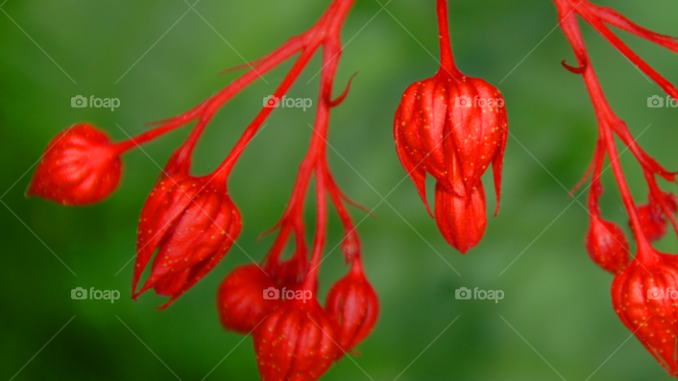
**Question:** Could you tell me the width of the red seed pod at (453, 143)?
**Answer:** Edge to edge, the red seed pod at (453, 143) spans 0.009 m.

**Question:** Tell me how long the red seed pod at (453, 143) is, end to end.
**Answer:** The longest measurement of the red seed pod at (453, 143) is around 0.015 m.

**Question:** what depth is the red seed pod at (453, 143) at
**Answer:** In this image, the depth of the red seed pod at (453, 143) is roughly 0.070 m.

